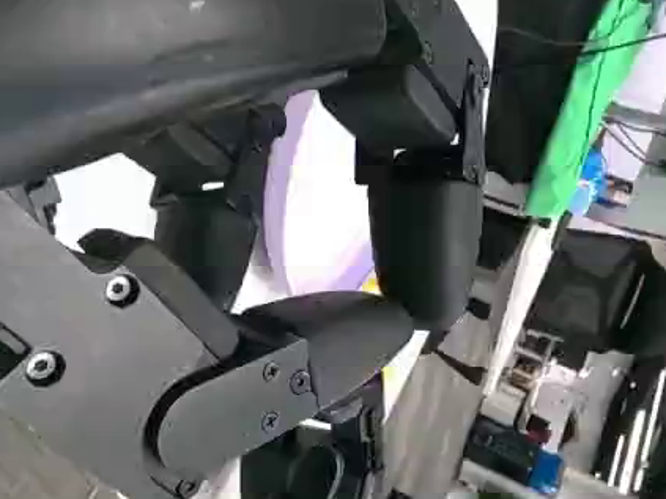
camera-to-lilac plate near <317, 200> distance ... 0.40 metres
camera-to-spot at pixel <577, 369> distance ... 5.58 metres
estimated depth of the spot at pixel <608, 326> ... 2.14 metres
